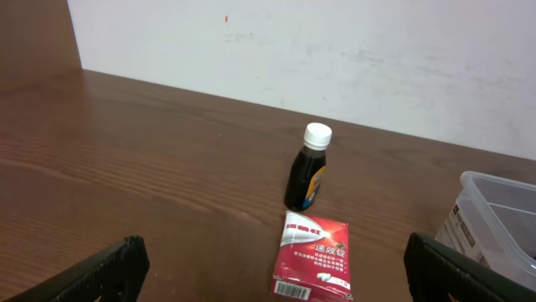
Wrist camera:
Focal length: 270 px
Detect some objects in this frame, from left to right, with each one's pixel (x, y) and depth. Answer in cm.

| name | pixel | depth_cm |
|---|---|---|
| dark bottle with white cap | [308, 168] | 32.0 |
| red medicine box | [312, 264] | 24.5 |
| clear plastic container | [499, 214] | 30.1 |

